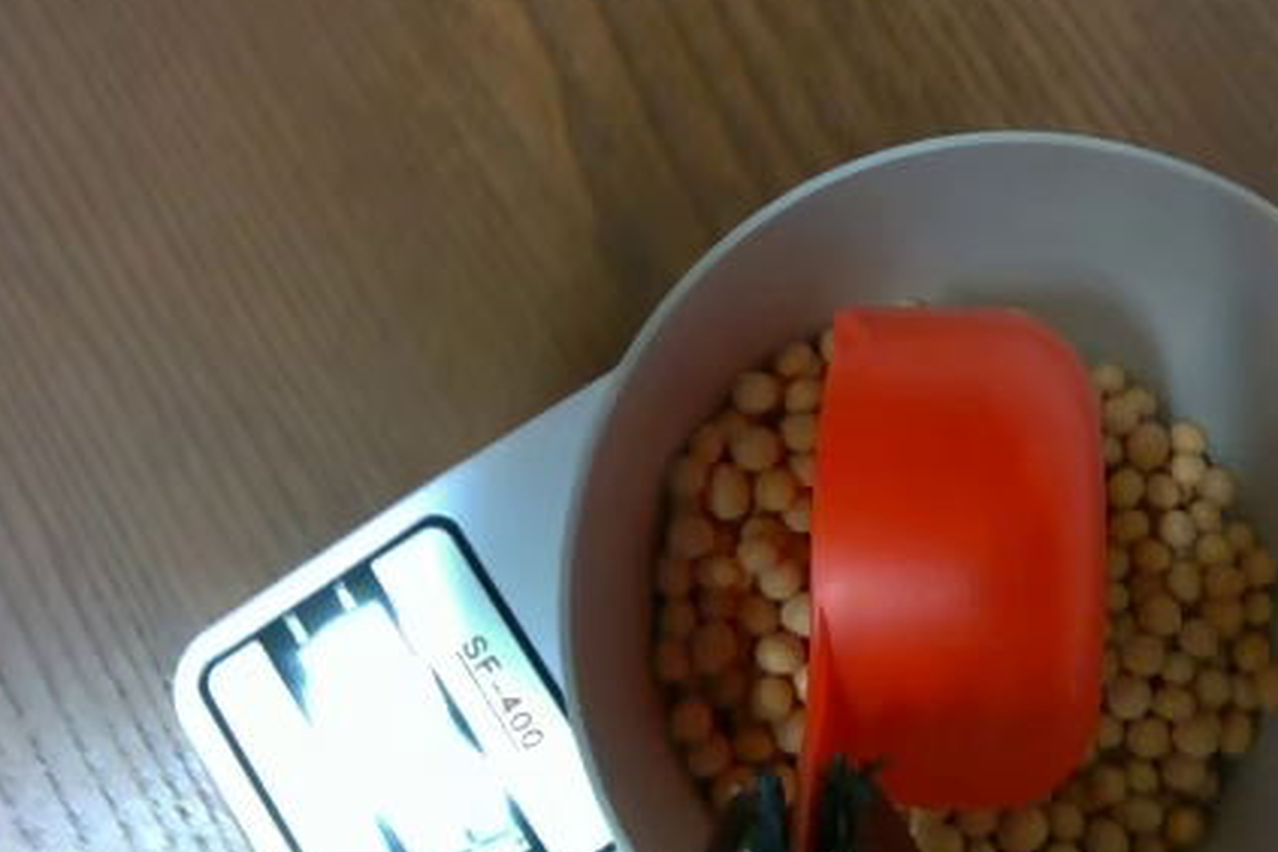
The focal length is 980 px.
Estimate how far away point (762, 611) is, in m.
0.147
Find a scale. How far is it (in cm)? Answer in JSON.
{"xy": [367, 690], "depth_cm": 17.4}
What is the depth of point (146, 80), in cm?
20.5
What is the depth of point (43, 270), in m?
0.198
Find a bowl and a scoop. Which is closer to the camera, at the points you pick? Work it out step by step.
Bowl: pixel (1065, 225), depth ≈ 13.9 cm
Scoop: pixel (962, 503), depth ≈ 10.2 cm
Depths: 10.2 < 13.9
Closer to the camera: scoop
